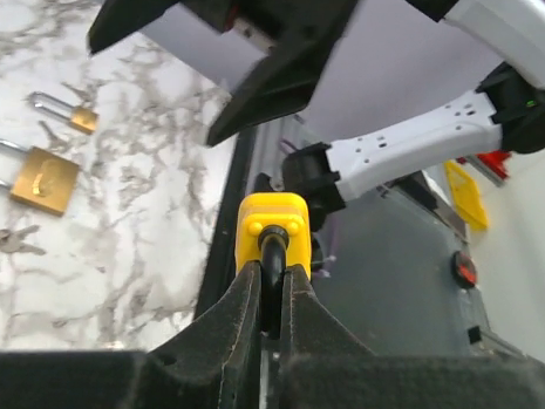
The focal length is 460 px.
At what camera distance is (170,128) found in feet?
2.128

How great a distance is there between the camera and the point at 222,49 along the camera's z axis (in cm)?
78.7

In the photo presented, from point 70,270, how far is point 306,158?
0.952ft

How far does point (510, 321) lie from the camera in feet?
8.011

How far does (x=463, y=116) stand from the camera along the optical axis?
498mm

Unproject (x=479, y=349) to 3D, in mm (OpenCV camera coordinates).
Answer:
(386, 270, 824)

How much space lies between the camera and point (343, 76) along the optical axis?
0.801m

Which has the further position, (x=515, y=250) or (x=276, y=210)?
(x=515, y=250)

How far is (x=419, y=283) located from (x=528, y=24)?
0.542 m

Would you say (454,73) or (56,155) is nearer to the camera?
(56,155)

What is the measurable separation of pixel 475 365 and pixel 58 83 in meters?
0.622

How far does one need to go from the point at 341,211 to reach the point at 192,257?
1.102 ft

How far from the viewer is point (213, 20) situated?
0.306 m

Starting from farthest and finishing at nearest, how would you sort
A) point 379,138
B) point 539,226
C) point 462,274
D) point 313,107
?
1. point 539,226
2. point 462,274
3. point 313,107
4. point 379,138

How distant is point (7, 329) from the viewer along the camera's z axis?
38.8 cm

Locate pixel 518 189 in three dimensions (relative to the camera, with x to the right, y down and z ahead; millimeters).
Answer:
(1584, -99, 2867)

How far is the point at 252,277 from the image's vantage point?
0.416 ft

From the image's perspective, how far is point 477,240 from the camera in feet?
9.724

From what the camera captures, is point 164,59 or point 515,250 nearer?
point 164,59

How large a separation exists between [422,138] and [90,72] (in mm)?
431

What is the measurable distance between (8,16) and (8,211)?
0.282m

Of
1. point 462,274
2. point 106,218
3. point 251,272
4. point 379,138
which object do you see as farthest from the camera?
point 462,274

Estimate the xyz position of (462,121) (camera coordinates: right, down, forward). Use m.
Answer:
(0.209, -0.092, 0.496)
